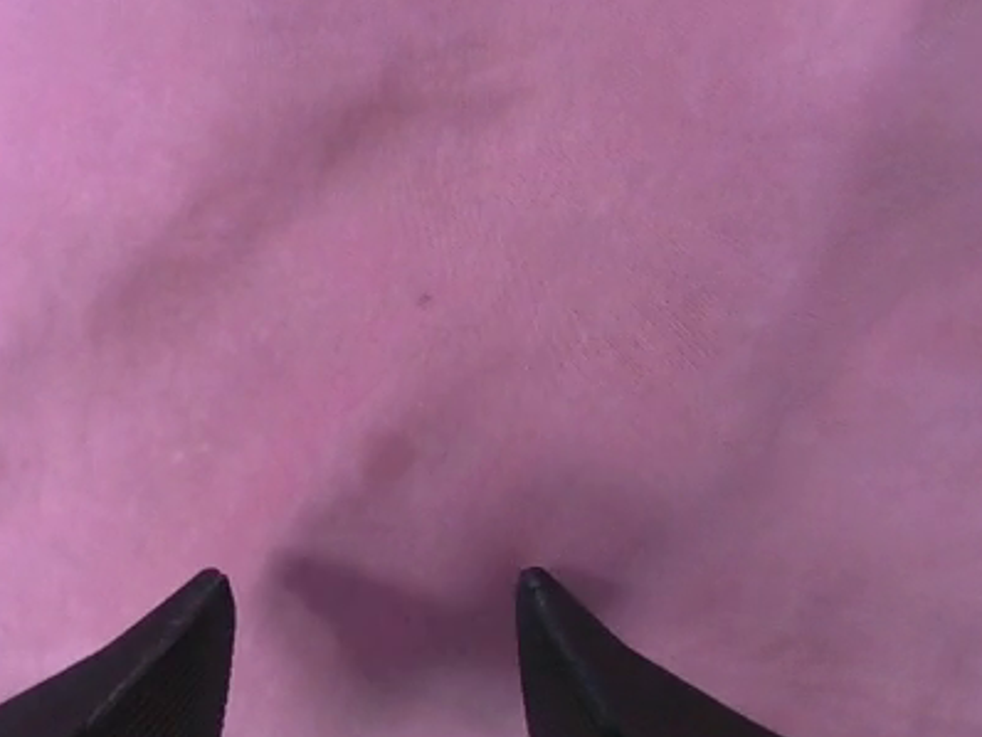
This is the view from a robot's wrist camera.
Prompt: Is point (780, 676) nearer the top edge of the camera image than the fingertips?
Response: No.

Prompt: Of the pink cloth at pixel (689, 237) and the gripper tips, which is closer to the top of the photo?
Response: The pink cloth at pixel (689, 237).

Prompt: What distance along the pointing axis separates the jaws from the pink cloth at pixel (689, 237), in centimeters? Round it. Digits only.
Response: 4

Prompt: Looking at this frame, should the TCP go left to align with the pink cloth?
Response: No.

